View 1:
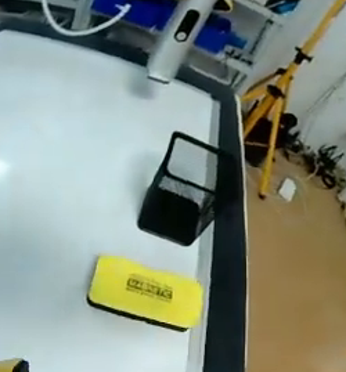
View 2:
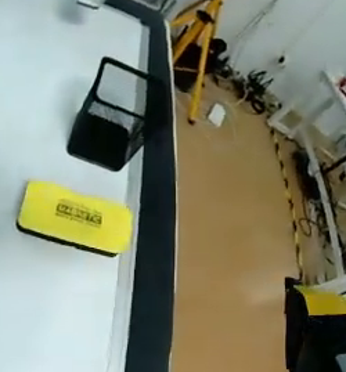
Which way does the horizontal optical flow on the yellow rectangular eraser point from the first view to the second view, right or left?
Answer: Left
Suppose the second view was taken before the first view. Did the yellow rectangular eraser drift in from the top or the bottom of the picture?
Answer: The top
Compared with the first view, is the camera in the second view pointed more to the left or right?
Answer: Right
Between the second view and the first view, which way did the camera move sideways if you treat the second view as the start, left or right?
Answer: Left
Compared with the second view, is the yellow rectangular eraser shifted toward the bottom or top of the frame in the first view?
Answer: Bottom
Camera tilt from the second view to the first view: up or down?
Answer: Up
